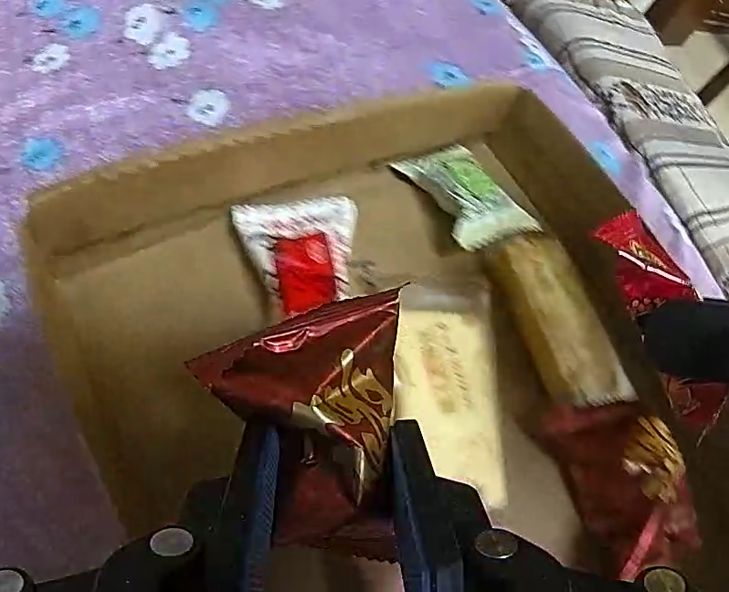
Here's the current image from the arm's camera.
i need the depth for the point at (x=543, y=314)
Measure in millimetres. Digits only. 198
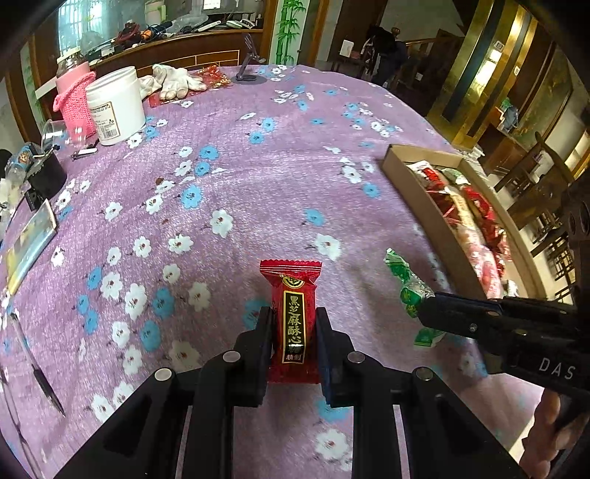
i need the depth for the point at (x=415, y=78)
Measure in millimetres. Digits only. 2108
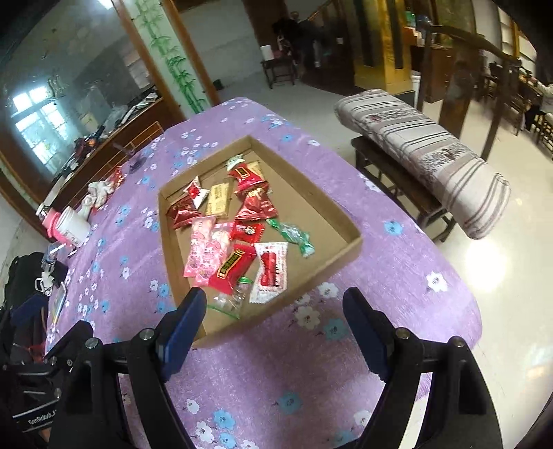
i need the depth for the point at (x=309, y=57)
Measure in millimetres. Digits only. 2326
